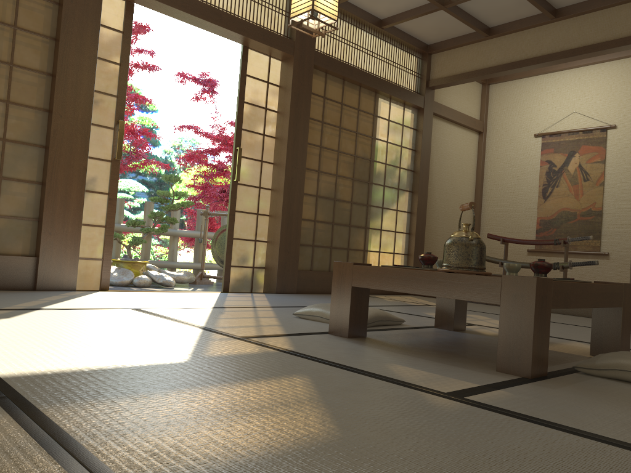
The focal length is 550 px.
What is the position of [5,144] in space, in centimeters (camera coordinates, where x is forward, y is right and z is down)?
(358, -203, -60)

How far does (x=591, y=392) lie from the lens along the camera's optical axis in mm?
1735

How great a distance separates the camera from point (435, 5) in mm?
5330

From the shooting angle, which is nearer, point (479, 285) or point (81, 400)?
point (81, 400)

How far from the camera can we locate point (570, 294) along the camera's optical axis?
209 cm

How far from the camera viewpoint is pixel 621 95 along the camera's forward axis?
6247 mm

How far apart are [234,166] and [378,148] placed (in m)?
1.88

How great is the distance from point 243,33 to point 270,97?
0.67 metres

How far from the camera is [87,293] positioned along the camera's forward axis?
3.69m

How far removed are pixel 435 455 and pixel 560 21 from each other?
5.55 metres

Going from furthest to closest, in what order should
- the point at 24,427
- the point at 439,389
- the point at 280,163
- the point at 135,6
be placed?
the point at 135,6, the point at 280,163, the point at 439,389, the point at 24,427

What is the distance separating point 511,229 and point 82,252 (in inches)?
207

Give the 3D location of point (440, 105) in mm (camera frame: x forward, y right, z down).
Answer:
(6735, 1546, -1622)

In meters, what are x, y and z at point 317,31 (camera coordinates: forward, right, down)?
(3.49, 0.01, -1.31)

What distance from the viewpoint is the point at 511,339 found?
1.94 m

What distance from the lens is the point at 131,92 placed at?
10593 millimetres

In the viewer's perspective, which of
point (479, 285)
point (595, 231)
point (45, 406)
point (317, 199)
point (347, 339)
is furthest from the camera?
point (595, 231)

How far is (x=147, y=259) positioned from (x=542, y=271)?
5.68 meters

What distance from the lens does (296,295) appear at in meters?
4.98

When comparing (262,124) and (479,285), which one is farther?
(262,124)

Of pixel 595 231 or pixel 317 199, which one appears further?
pixel 595 231

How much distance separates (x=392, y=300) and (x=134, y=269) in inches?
117

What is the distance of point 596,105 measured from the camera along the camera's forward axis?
6443 mm
